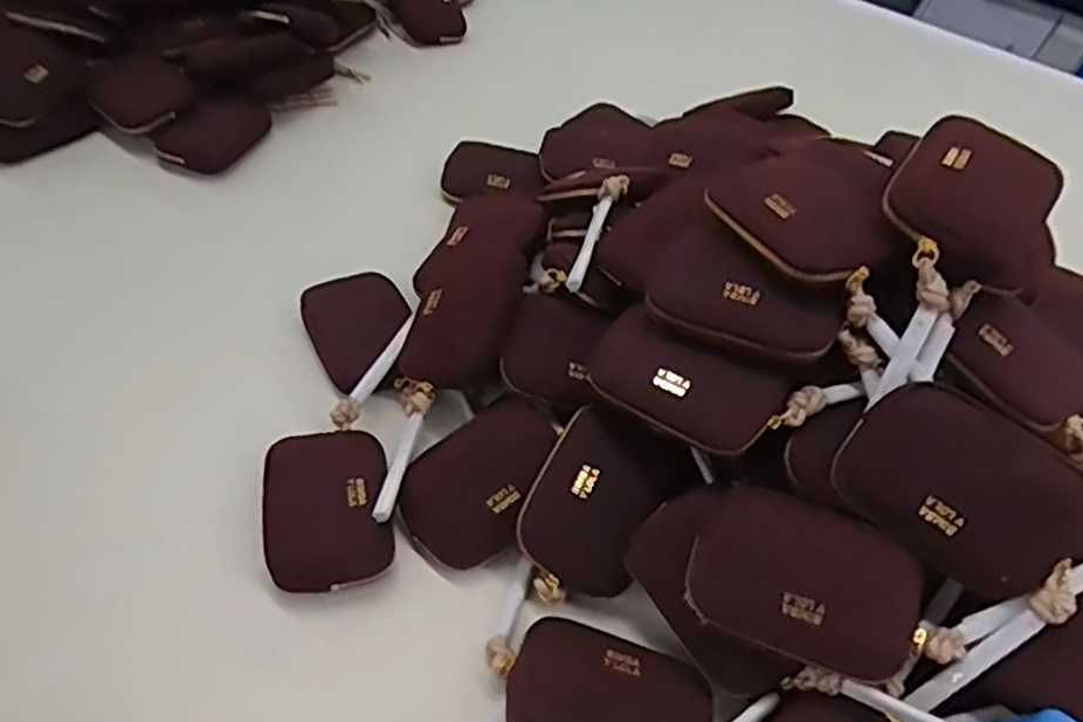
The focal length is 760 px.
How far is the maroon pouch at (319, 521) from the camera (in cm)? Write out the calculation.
Edge pixels: (328, 431), (328, 591)
True size: about 10.7 cm
Size in pixels = 591 - 431 = 160 px
Depth = focal length * true size / size in pixels = 760 * 10.7 / 160 = 50.8 cm
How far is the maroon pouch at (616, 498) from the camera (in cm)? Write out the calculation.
Edge pixels: (645, 425), (549, 589)
True size: about 12.2 cm
Size in pixels = sqrt((645 - 549)^2 + (589 - 425)^2) = 190 px
Depth = focal length * true size / size in pixels = 760 * 12.2 / 190 = 48.8 cm
